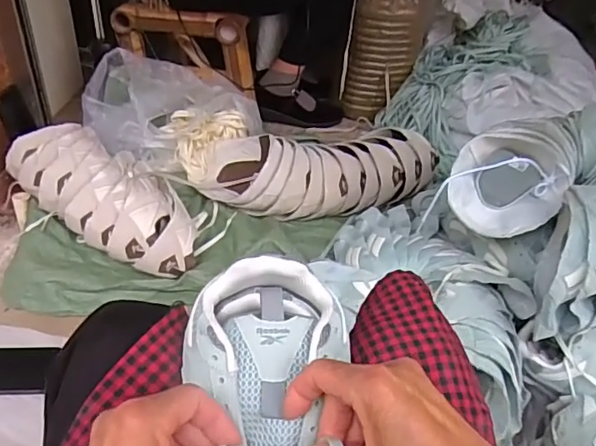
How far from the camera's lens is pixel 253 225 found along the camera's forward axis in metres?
1.011

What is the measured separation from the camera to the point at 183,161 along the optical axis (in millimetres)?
1102

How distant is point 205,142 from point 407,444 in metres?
0.922

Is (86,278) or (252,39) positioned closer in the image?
(86,278)

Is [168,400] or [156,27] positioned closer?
[168,400]

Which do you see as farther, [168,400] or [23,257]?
[23,257]

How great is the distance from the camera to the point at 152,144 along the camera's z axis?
1125 mm

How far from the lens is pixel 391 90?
1.318 m

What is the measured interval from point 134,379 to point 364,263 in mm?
520

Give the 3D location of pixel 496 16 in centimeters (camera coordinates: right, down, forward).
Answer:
(50.0, -52.1, 134.3)

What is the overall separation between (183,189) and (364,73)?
54.5cm

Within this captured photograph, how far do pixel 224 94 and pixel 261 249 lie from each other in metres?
0.383

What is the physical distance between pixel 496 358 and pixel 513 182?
0.261m

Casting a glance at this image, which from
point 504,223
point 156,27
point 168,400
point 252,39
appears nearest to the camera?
point 168,400

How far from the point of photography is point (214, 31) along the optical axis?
1126mm

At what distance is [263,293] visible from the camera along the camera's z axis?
378 millimetres

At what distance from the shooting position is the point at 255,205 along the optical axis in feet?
3.303

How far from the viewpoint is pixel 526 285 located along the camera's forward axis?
791 mm

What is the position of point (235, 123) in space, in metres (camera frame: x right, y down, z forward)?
(-0.134, -0.212, 1.133)

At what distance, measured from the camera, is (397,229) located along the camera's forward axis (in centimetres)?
91.4

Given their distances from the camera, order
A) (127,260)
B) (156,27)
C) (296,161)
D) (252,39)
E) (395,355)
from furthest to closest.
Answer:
(252,39) → (156,27) → (296,161) → (127,260) → (395,355)

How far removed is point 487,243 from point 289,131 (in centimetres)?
63.6

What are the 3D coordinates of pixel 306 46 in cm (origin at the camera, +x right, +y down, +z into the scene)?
(2.0, -43.6, 131.7)
